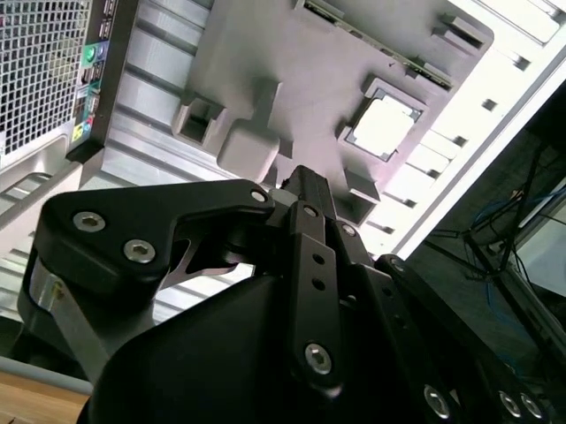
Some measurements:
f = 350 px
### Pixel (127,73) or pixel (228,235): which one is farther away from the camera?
pixel (127,73)

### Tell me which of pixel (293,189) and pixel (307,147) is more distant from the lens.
pixel (307,147)

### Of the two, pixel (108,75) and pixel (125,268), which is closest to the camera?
pixel (125,268)

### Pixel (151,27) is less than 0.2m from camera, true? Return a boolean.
False

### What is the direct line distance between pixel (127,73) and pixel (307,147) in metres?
0.178

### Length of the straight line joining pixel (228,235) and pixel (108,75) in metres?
0.261

